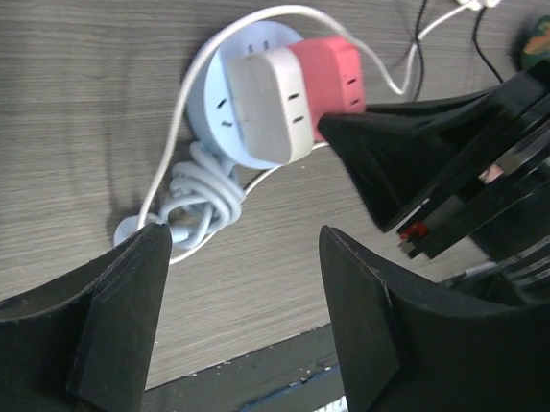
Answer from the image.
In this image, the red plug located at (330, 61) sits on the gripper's right.
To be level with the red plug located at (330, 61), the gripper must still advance 11.1 centimetres.
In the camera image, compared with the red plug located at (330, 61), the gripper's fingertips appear lower.
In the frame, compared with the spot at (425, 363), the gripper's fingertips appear higher.
